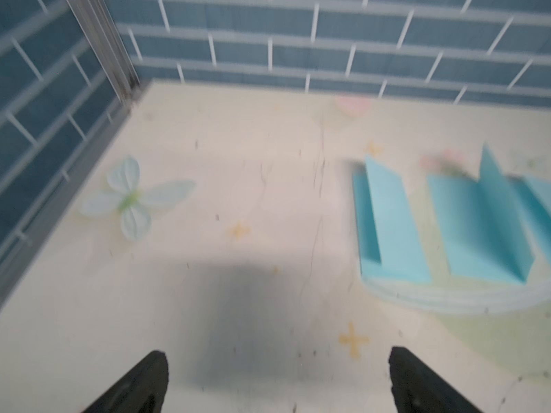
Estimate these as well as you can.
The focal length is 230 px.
The direct distance between the surface at x=537, y=209 and the surface at x=300, y=56 works out to 341 mm.
Measured from the camera, the surface at x=537, y=209 is 247 mm away.
The depth at the surface at x=8, y=278 is 204 mm.
The surface at x=8, y=278 and the surface at x=540, y=182 are 559 mm apart.
Comparing the surface at x=428, y=310 with the surface at x=300, y=56, the nearer to the camera is the surface at x=428, y=310.
The surface at x=428, y=310 lies at a distance from the surface at x=393, y=148 of about 191 mm.
Measured from the camera, the surface at x=99, y=278 is 203 mm away.
The range from the camera to the surface at x=540, y=182 is 269 mm.
